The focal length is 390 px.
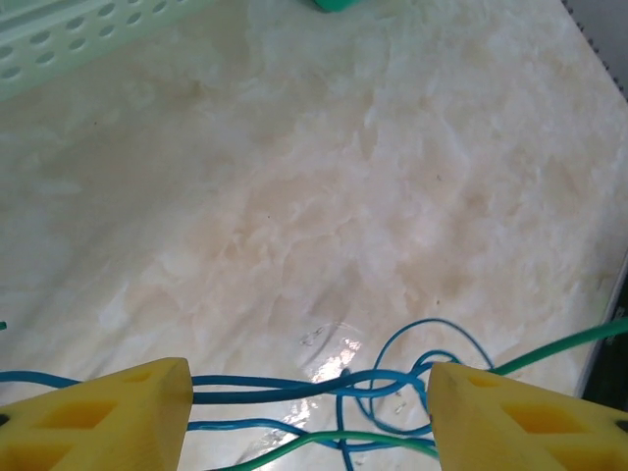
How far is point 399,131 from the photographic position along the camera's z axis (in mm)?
274

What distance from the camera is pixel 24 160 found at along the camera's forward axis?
174 mm

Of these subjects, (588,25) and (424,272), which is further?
(588,25)

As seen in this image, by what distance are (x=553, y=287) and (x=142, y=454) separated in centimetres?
34.5

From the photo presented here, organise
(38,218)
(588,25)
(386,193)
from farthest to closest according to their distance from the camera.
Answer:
(588,25)
(386,193)
(38,218)

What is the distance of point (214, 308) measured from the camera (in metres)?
0.20

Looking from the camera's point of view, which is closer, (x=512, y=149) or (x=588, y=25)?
(x=512, y=149)

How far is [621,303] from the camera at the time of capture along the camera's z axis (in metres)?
0.36

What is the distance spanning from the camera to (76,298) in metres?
0.17

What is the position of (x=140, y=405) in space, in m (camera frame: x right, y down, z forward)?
(-0.030, 0.030, 0.069)

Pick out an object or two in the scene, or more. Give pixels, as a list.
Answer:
- blue cables (286, 390)

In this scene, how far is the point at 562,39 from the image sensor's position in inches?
15.19

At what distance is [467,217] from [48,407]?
281 mm

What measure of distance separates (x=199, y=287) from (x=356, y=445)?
0.13 meters

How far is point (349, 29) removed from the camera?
268 mm

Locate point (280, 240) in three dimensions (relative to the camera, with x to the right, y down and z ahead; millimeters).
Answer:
(-16, 1, 222)

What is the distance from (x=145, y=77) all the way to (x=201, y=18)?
52 mm

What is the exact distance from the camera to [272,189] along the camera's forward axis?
22.5cm
